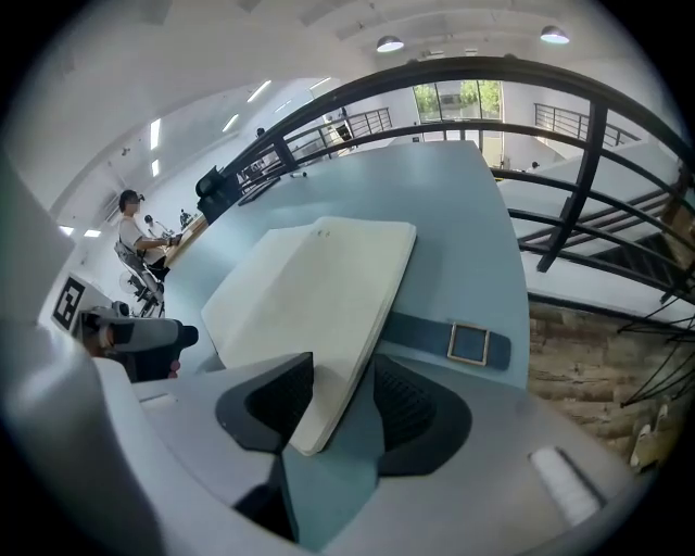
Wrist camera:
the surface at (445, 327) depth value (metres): 0.100
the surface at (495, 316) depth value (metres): 0.089
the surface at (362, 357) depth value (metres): 0.100
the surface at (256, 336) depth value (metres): 0.143
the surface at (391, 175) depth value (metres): 0.293
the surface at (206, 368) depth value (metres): 0.142
